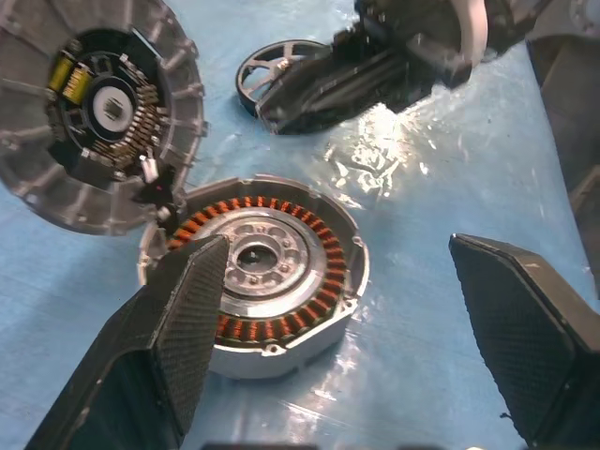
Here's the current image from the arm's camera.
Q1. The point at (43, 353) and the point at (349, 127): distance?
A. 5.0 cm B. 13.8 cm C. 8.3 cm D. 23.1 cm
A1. D

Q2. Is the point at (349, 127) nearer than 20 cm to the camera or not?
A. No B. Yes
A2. A

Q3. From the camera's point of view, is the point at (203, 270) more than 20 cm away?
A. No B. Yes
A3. A

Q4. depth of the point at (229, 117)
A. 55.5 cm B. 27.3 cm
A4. B

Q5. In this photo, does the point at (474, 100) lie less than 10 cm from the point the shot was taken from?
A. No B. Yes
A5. A

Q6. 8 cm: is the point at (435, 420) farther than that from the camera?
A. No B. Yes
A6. B

